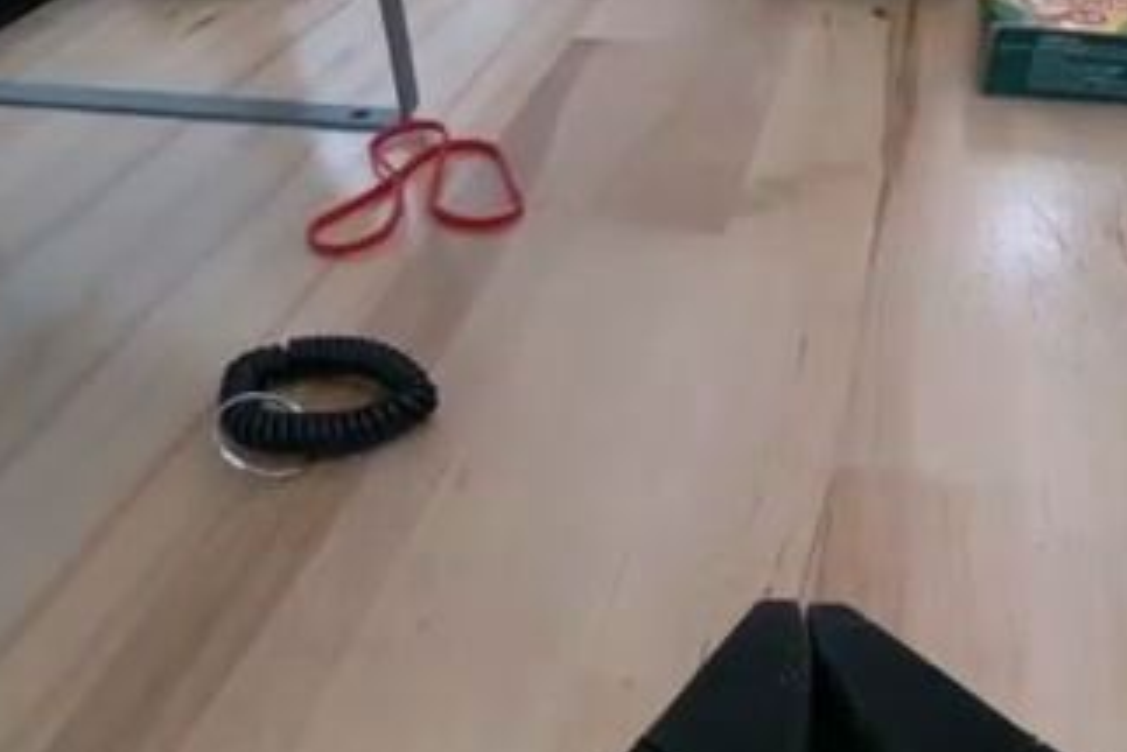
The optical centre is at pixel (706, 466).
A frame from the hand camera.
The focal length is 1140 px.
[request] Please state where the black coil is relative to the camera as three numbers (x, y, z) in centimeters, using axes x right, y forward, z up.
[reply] (-9.7, 27.3, 0.7)
